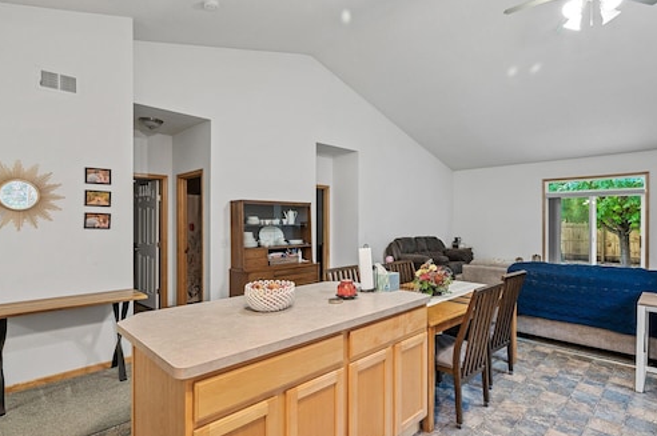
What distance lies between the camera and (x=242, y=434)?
1.43 meters

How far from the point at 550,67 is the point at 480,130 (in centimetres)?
201

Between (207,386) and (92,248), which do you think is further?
(92,248)

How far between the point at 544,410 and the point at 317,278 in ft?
10.4

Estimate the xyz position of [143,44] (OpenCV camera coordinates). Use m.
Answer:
(-1.93, -1.83, 4.37)

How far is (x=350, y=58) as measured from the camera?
18.2 feet

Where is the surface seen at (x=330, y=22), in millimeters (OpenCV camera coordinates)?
(41, -2248, 4546)

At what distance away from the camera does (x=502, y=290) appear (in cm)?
289

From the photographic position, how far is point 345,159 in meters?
6.72

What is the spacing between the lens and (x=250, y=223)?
16.3 feet

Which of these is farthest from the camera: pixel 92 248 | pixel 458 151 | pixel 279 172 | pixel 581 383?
pixel 458 151

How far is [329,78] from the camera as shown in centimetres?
602

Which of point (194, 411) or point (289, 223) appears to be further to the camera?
point (289, 223)

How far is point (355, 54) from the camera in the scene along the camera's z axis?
17.7 feet

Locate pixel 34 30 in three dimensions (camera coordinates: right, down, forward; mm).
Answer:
(-2370, -1525, 3449)

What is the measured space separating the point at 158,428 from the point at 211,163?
369cm

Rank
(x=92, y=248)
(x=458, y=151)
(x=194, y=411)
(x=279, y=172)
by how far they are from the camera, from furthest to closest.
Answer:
(x=458, y=151)
(x=279, y=172)
(x=92, y=248)
(x=194, y=411)

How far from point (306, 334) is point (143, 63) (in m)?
3.94

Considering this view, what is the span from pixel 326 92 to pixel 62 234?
3.87m

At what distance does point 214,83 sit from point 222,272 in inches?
89.7

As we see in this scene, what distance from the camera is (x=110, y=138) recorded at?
375cm

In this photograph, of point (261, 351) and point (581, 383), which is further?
point (581, 383)

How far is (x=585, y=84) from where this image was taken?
4935 mm
